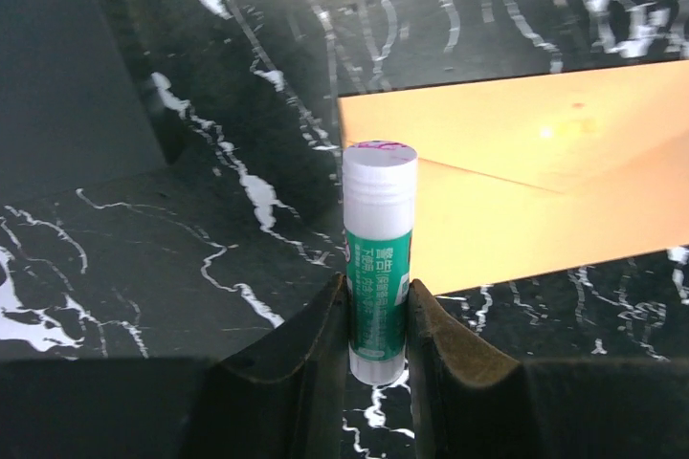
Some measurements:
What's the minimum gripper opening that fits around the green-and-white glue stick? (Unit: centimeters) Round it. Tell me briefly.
Looks like 2 cm.

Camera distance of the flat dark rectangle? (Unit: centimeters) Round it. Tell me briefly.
Somewhere near 13 cm.

